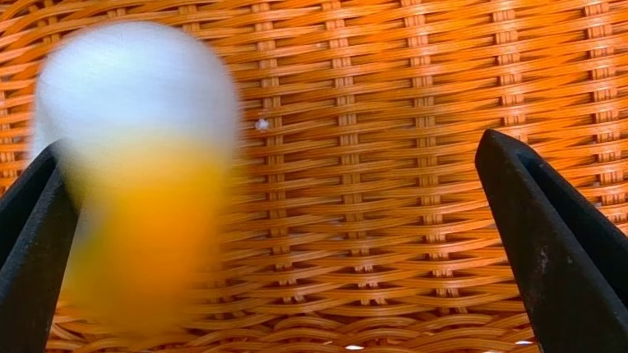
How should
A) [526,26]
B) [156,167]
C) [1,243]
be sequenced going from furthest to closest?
[526,26] > [156,167] > [1,243]

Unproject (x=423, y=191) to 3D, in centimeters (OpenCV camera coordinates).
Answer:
(3.3, 0.5, 17.1)

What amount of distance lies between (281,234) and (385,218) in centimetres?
3.3

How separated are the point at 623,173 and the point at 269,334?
11.5cm

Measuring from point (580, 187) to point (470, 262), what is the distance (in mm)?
38

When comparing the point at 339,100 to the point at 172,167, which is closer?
the point at 172,167

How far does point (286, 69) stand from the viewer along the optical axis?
169mm

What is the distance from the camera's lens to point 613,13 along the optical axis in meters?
0.160

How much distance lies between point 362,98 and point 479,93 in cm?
3.4

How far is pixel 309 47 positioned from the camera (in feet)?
0.552

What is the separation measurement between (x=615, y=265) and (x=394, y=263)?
86 mm

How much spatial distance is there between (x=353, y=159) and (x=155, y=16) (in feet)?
0.262

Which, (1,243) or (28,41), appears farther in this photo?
(28,41)

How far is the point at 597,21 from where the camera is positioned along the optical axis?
0.527ft

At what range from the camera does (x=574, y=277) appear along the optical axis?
0.090 m

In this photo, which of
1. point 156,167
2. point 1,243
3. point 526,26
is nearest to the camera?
point 1,243

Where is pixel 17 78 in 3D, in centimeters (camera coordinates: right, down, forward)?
(-10.5, -3.5, 17.5)

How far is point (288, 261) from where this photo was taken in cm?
17.5

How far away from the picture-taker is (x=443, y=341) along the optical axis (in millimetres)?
168

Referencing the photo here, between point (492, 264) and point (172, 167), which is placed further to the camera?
point (492, 264)

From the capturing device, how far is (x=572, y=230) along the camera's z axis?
99 millimetres

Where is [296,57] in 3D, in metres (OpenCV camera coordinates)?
(-0.006, -0.037, 0.169)

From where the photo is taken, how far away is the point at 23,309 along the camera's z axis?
0.079 meters
